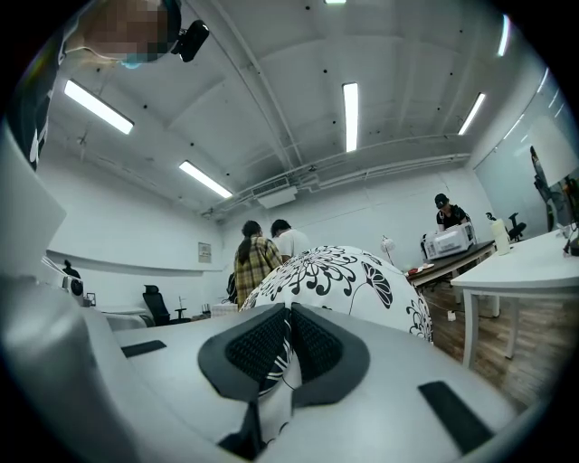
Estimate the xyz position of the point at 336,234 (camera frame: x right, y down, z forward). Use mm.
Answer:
(1114, -3, 3077)

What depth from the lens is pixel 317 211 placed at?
334.3 cm

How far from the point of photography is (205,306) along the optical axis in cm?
290.6

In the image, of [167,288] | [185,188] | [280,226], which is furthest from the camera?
[185,188]

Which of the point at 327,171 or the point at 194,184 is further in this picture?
the point at 327,171

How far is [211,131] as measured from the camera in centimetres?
182.9

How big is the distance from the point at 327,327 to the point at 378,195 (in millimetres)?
3713

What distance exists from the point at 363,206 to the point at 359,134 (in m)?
1.75

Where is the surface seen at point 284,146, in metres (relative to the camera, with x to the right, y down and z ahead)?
(-0.081, -1.866, 2.592)

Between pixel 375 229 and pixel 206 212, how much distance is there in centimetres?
434.2

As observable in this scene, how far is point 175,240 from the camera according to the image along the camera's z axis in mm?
2605

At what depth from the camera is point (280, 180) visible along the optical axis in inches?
110.34

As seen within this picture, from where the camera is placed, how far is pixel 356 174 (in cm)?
260.6

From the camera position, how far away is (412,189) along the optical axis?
261.7 centimetres

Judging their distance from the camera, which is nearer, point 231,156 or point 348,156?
point 231,156

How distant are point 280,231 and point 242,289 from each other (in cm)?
82.8

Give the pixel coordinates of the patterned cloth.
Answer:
(334, 271)

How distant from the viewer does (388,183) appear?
2873 mm
